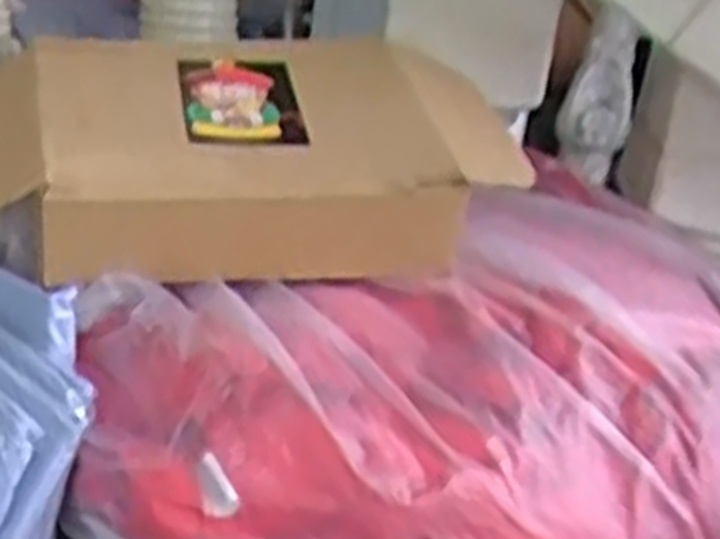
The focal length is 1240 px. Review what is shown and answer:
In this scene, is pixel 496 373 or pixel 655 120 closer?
pixel 496 373

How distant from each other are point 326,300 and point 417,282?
0.065 metres

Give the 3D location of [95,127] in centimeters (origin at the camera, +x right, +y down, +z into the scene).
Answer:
(-16.3, -8.8, 75.8)

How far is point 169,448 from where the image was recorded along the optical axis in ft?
2.209

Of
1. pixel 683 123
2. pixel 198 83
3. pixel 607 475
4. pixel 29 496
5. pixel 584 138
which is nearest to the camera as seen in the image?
pixel 29 496

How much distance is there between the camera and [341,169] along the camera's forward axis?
2.554ft

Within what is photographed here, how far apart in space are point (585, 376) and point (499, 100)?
33.6 cm

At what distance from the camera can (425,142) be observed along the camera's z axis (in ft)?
2.646

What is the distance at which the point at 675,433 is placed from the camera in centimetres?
77.0

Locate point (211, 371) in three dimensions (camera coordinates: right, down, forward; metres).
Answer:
(-0.083, 0.057, 0.693)

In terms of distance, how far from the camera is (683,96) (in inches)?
38.91

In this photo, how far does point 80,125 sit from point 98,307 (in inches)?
4.45

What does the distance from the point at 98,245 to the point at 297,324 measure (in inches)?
5.06

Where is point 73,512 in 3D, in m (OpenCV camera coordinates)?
(-0.167, 0.142, 0.710)

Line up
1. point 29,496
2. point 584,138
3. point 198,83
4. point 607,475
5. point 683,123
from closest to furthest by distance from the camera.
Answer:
point 29,496 < point 607,475 < point 198,83 < point 683,123 < point 584,138

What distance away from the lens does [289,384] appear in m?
0.694

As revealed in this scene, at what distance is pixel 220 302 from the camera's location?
0.752 metres

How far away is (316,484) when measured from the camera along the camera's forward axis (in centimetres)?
67.3

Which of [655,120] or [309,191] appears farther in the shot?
[655,120]

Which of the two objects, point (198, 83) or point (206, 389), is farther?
point (198, 83)

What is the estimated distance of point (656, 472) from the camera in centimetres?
76.7

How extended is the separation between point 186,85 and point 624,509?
15.66 inches

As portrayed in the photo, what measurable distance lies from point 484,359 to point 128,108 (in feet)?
0.893
